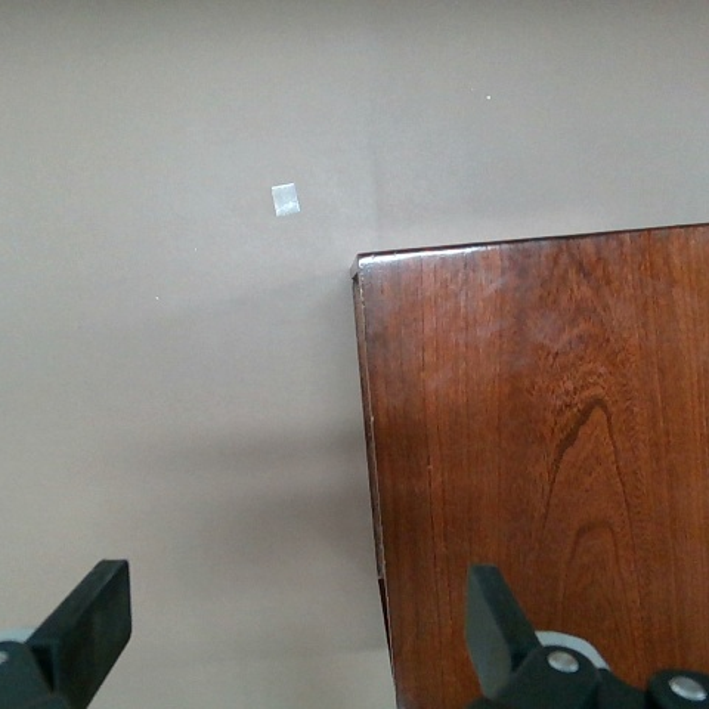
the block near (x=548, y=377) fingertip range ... 11 in.
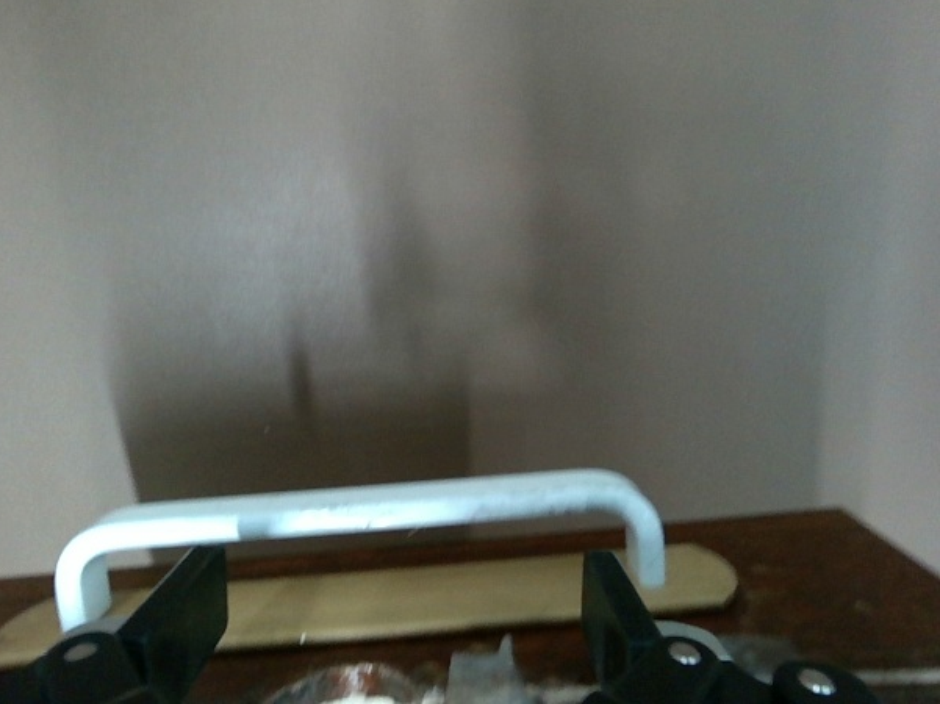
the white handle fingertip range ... 2 in.
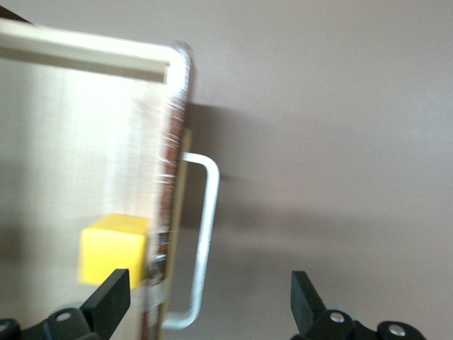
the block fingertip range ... 4 in.
